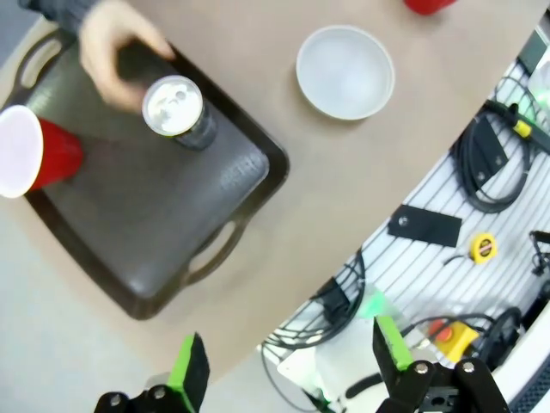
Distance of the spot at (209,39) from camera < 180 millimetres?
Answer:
nope
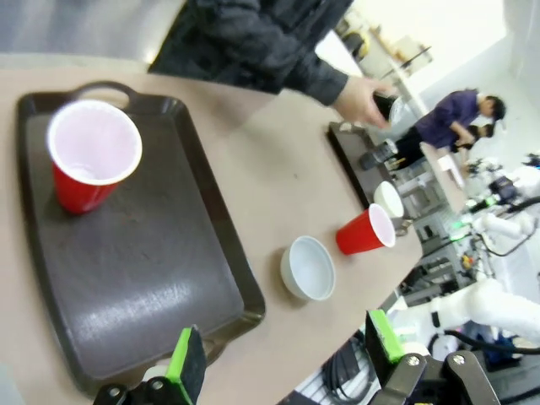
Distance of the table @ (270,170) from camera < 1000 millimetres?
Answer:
yep
